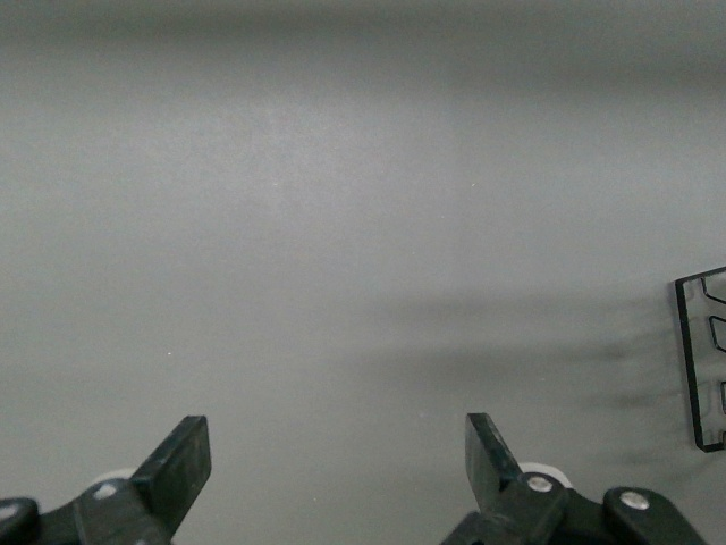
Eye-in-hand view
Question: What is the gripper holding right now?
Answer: Nothing

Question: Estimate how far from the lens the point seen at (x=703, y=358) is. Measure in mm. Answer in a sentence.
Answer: The point seen at (x=703, y=358) is at a depth of 538 mm.

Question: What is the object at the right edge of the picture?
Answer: A black frame with thin bars

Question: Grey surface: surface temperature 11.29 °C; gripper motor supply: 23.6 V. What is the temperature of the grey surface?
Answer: The grey surface is at 11.29 °C.

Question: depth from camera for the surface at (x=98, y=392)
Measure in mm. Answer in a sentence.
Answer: From where the picture was taken, the surface at (x=98, y=392) is about 558 mm away.

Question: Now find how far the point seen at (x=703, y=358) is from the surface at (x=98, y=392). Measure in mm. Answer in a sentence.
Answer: A string stretched from the surface at (x=98, y=392) to the point seen at (x=703, y=358) would measure 762 mm.

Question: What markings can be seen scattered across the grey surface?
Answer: Tiny pale specks

